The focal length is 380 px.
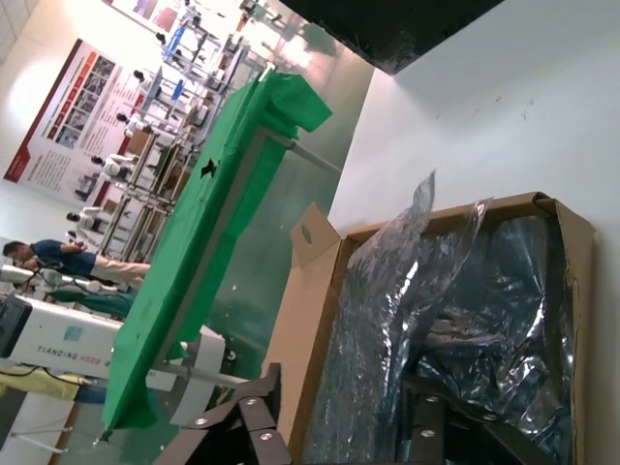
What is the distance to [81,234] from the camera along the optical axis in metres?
6.529

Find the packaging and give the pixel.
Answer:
[408, 282]

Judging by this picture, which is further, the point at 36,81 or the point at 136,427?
the point at 36,81

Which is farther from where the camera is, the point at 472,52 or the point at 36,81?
the point at 36,81

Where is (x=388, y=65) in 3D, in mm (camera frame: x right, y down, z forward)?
(99, -203, 465)

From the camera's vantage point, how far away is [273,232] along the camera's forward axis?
2.712 m

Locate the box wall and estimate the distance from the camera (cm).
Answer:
[300,319], 42.8 cm

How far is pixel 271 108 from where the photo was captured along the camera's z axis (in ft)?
4.082

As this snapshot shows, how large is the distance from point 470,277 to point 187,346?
215.8 cm

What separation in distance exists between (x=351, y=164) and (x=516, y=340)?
0.330m

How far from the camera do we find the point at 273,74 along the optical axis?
1.142 meters

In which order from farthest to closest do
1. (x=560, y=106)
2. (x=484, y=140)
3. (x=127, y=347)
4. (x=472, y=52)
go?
(x=127, y=347) > (x=472, y=52) > (x=484, y=140) > (x=560, y=106)

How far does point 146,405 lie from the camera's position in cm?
119.3

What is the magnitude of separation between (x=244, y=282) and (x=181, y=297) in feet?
5.462

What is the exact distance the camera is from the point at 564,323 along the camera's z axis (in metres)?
0.179

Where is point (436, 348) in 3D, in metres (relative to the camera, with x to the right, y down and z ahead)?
(0.079, 0.072, 0.232)

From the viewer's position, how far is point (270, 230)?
2.790 meters

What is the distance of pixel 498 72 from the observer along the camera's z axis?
327 mm

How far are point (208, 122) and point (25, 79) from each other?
2940 millimetres
